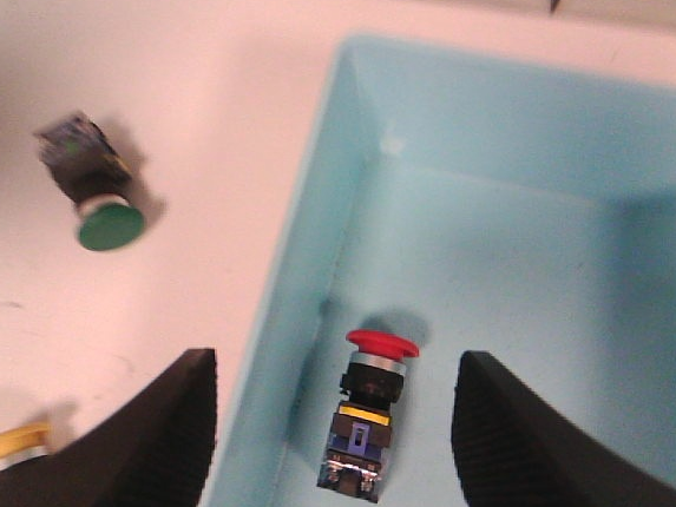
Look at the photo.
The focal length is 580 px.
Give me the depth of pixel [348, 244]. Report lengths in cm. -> ~34.4 cm
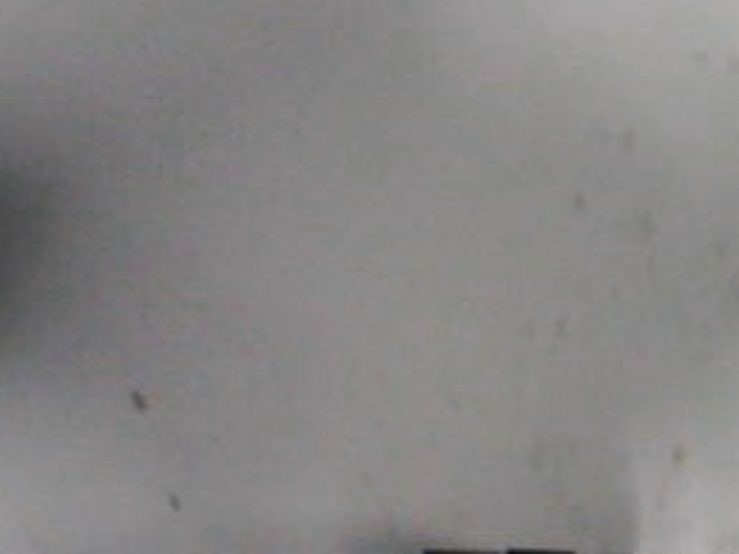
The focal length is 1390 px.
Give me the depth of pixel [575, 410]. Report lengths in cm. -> ~18.8 cm
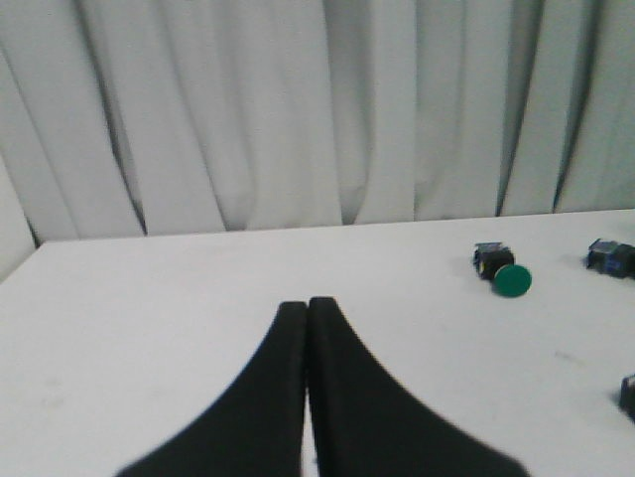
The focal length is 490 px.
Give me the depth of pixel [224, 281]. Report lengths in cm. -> ~61.7 cm
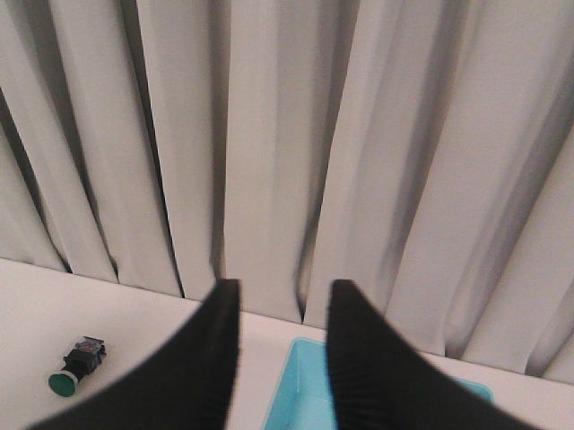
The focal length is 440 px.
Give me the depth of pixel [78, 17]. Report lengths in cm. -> ~48.0 cm
